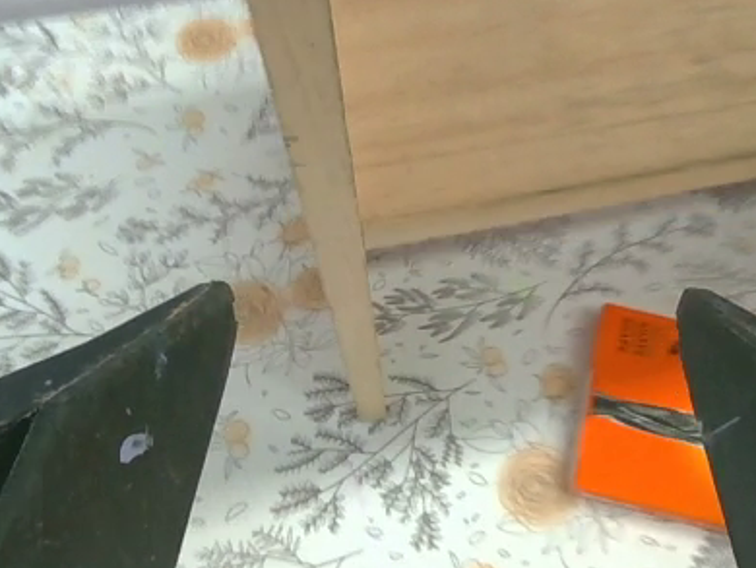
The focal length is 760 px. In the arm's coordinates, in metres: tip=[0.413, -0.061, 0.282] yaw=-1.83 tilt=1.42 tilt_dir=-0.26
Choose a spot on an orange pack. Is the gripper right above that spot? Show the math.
Orange pack: at (629, 466)
Spot straight below the gripper: (424, 526)
Gap right in the picture ≈ 0.098 m
Gap up in the picture ≈ 0.025 m
Picture right, in the arm's axes = (cos(yaw), sin(yaw)) = (cos(-1.83), sin(-1.83)) = (-0.256, -0.967)
Picture up, in the arm's axes = (-sin(yaw), cos(yaw)) = (0.967, -0.256)
Move = gap right × picture right + gap up × picture up = 0.098 × (-0.256, -0.967) + 0.025 × (0.967, -0.256) = (-0.001, -0.101) m
Goal = tip + move = (0.413, -0.061) + (-0.001, -0.101) = (0.412, -0.162) m
Length of the move = √((-0.001)² + (-0.101)²) = 0.101 m
Lined up (within 0.02 m)? 0.101 ≥ 0.02, so no
